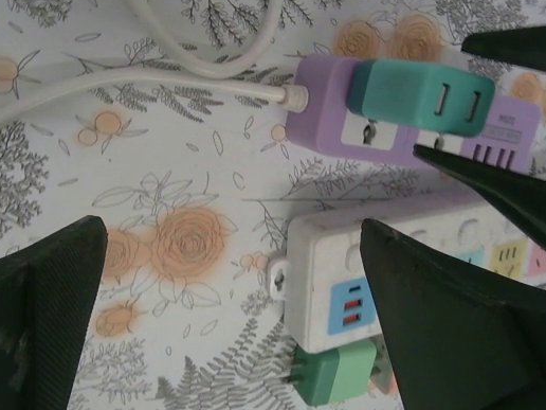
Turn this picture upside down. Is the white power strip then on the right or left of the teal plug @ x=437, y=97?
Right.
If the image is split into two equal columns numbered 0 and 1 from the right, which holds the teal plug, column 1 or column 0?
Column 0.
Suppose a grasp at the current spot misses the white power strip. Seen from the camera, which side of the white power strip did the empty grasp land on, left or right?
Left.
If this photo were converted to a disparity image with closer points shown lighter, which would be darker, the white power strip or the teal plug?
The white power strip.
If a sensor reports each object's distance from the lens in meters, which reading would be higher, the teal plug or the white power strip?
The white power strip.
